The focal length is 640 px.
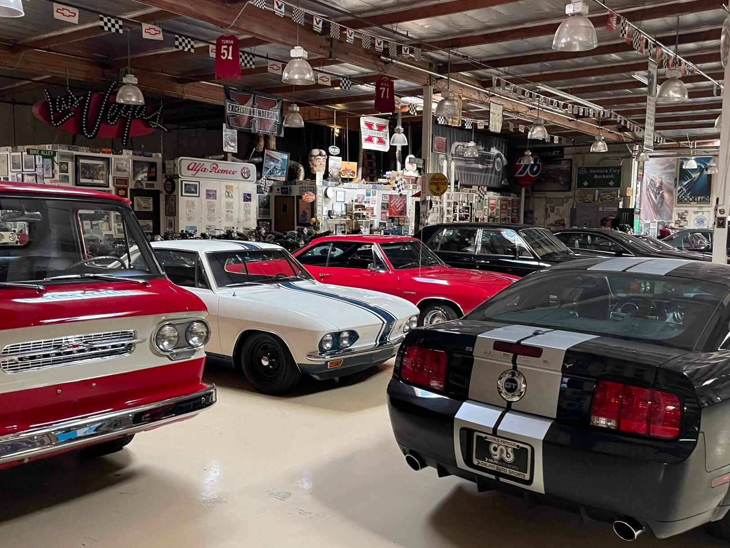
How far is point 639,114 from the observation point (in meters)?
17.8

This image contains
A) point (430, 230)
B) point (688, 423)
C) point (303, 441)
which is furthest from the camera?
point (430, 230)

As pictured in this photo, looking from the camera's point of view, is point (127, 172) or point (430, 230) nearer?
point (430, 230)

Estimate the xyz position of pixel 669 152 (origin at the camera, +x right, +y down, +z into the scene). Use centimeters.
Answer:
(1141, -456, 2363)

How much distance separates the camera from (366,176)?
18.1 m

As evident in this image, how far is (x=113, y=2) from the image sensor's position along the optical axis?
358 inches

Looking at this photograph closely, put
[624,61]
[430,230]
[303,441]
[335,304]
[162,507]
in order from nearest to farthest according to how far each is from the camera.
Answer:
[162,507], [303,441], [335,304], [430,230], [624,61]

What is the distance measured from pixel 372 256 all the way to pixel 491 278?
55.4 inches

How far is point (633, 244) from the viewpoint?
34.6 ft

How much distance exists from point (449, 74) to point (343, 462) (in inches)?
370

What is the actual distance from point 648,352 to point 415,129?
61.7ft

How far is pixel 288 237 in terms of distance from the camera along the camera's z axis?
12407mm

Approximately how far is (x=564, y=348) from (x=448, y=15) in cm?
766

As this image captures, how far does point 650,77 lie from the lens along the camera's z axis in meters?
9.79

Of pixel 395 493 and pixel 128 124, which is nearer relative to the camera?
pixel 395 493

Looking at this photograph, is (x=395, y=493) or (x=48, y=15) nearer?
(x=395, y=493)

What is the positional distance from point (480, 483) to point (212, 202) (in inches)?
428

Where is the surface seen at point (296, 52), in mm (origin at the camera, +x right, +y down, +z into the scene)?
(-813, -2663, 7871)

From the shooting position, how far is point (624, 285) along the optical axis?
3.36 metres

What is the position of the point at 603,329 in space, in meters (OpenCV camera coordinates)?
(1.15, 0.27, 3.03)

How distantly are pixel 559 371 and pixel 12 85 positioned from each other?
15813 millimetres

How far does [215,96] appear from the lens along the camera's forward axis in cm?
1496

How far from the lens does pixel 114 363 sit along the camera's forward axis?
127 inches
